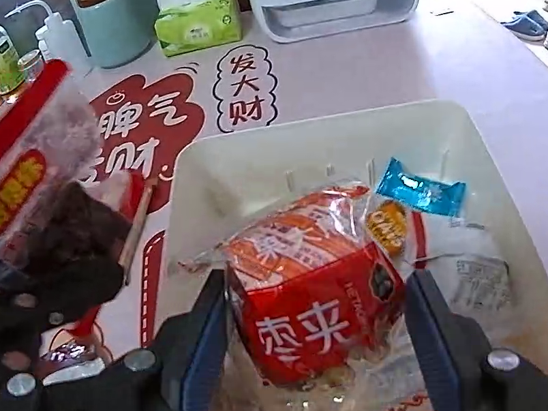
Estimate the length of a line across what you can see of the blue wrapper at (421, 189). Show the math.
Physical span ≈ 7.2 cm
Edge pixels: (383, 176), (462, 204)
Apparent span = √((462 - 383)² + (204 - 176)²) = 84 px
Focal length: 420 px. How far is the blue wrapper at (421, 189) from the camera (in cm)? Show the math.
Distance = focal length × physical span / apparent span = 420 × 7.2 / 84 = 36.0 cm
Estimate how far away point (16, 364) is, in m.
0.080
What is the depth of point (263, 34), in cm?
64.0
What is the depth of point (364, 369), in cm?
10.1
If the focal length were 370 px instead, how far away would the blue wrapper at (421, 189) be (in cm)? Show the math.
Distance = focal length × physical span / apparent span = 370 × 7.2 / 84 = 31.7 cm
